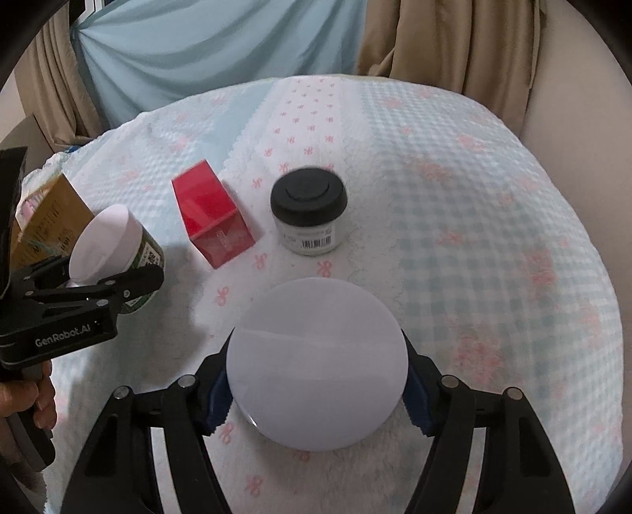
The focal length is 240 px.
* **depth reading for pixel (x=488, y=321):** 134 mm.
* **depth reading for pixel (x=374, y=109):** 310 mm.
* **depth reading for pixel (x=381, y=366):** 77 mm.
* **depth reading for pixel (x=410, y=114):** 301 mm.
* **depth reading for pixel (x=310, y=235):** 156 mm.
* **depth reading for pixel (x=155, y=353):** 142 mm.
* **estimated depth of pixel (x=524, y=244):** 163 mm.
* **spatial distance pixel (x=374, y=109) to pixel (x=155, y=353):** 408 mm.
